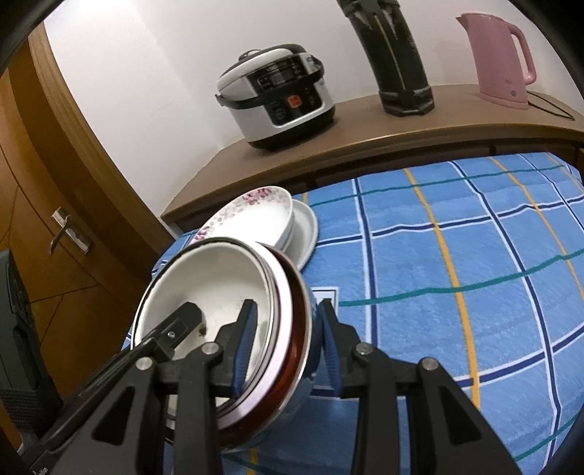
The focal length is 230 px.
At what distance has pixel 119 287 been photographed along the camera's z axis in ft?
1.70

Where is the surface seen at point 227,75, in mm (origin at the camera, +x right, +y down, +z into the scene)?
(-105, -319, 308)

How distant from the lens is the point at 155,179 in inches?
19.10

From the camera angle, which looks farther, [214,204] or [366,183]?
[214,204]

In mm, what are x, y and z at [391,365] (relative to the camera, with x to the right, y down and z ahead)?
(37, 40, 64)

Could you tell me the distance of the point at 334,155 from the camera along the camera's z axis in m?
0.32

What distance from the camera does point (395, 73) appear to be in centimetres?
25.5

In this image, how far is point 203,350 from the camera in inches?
2.88

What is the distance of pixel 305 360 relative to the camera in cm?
7.8

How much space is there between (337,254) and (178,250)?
0.31 metres

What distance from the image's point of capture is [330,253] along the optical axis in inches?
9.29

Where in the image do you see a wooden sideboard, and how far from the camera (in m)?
[401, 128], 0.283 m

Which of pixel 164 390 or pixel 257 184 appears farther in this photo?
pixel 257 184

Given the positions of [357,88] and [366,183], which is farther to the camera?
[357,88]

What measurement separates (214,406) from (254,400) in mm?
19

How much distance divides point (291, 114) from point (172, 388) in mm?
416

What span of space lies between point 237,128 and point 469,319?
80.2 cm

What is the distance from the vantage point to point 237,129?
0.69 meters
